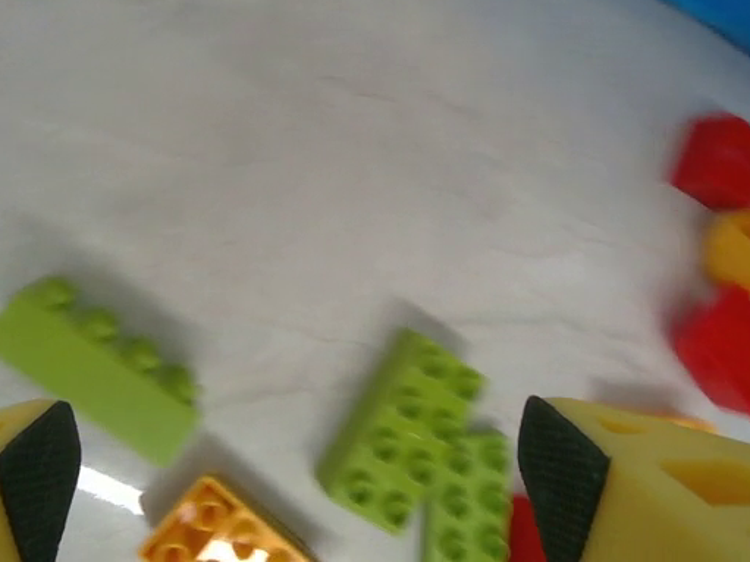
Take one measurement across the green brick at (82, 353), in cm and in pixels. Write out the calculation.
Physical size ≈ 6.2 cm
Endpoints: (11, 304), (193, 430)
Size in pixels = √((193 − 11)² + (430 − 304)²) = 221 px
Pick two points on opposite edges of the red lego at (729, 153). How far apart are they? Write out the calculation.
Physical size ≈ 3.8 cm
Endpoints: (709, 206), (742, 120)
Size in pixels = √((742 − 709)² + (206 − 120)²) = 92 px
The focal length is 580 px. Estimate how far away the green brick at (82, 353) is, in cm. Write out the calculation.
Distance = focal length × physical size ÷ size in pixels = 580 × 6.2 ÷ 221 = 16.3 cm
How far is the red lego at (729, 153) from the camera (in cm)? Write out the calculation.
Distance = focal length × physical size ÷ size in pixels = 580 × 3.8 ÷ 92 = 24.0 cm
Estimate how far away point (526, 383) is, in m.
0.231
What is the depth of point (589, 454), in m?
0.072
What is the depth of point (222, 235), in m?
0.200
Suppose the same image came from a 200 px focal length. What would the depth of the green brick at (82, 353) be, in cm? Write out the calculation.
Distance = focal length × physical size ÷ size in pixels = 200 × 6.2 ÷ 221 = 5.6 cm
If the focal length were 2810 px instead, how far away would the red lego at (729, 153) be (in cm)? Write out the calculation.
Distance = focal length × physical size ÷ size in pixels = 2810 × 3.8 ÷ 92 = 116.1 cm
